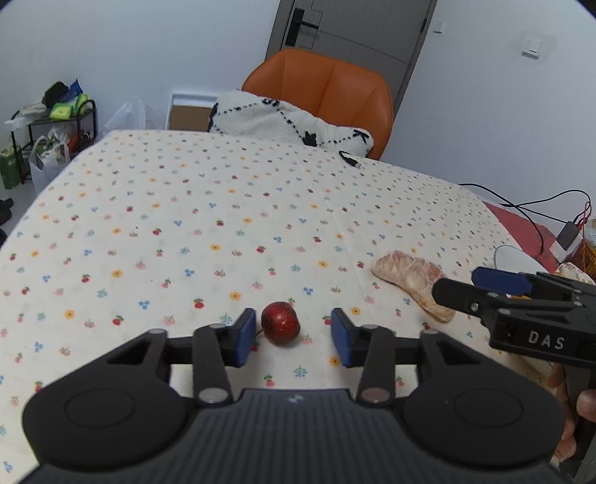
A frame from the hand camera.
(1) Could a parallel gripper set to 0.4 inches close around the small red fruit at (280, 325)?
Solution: No
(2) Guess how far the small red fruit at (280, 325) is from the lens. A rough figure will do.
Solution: ~16 centimetres
